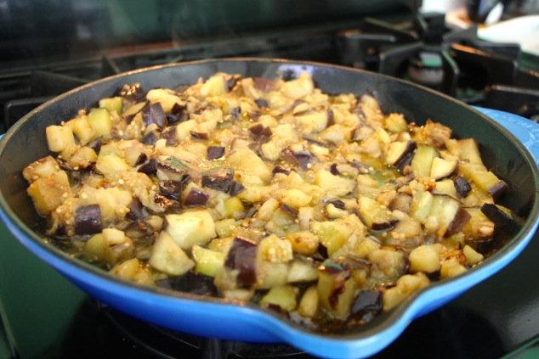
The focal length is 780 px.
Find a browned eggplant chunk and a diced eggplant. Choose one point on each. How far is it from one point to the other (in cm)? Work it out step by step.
Browned eggplant chunk: at (243, 260), depth ≈ 33.1 cm
Diced eggplant: at (336, 288), depth ≈ 33.7 cm
Gap in the image plane ≈ 4.2 cm
Depth gap = 33.7 - 33.1 = 0.6 cm
Straight-line distance = sqrt(gap in the image plane^2 + depth gap^2) = sqrt(4.2^2 + 0.6^2) = 4.2 cm
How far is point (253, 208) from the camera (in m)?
0.42
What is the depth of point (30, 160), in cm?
42.2
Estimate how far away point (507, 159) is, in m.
0.43
